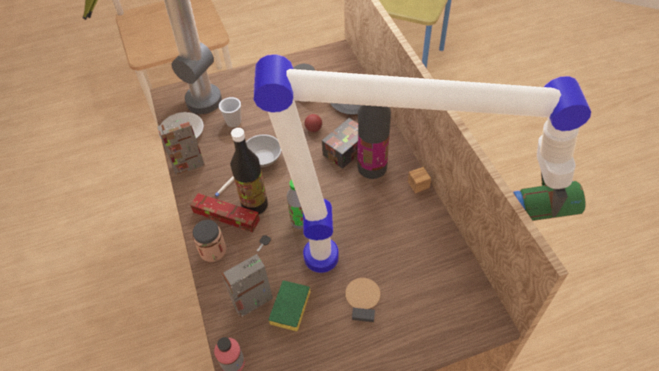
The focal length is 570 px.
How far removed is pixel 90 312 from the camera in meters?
2.196

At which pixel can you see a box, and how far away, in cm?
(225, 212), 155.9 cm

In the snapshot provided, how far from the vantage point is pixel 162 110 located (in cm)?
186.7

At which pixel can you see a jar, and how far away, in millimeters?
(543,201), 1307 millimeters

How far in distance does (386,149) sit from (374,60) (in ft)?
1.235

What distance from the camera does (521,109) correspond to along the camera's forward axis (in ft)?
3.406

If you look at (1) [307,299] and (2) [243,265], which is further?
(1) [307,299]

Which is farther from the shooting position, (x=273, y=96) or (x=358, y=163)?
(x=358, y=163)

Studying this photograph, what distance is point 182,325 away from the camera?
2.149 meters

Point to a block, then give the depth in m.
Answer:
(363, 314), 1.385 m

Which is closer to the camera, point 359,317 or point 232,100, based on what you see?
point 359,317

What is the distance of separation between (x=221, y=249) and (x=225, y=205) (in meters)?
0.144

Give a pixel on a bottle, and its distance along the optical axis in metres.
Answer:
(373, 140), 1.528 metres

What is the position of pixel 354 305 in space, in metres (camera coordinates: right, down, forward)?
(0.061, 0.300, 1.413)

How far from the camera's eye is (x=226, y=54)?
8.239 ft

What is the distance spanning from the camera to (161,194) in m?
2.534

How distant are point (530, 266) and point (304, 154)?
21.29 inches

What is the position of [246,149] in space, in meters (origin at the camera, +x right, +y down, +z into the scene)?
(-0.209, -0.091, 1.417)

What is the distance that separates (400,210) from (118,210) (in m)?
1.445

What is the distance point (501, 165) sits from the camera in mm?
2566

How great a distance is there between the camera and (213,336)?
138.1 centimetres
